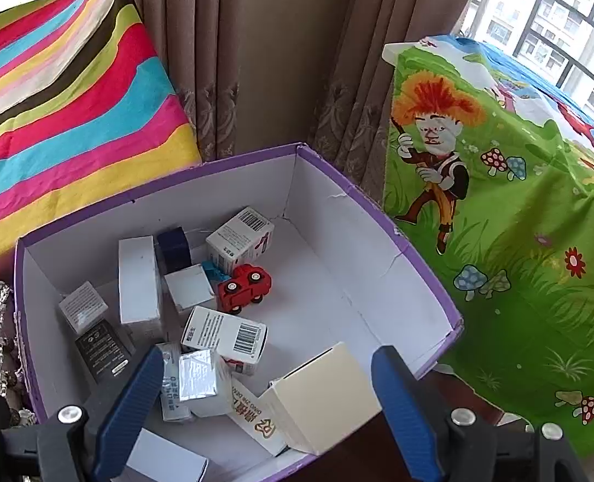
| depth of the point at (255,330) | 0.282 metres. |
| depth of the point at (366,322) | 0.348 metres. |
| depth of the point at (232,370) | 0.281 metres. |
| depth of the point at (239,204) | 0.358 metres. |
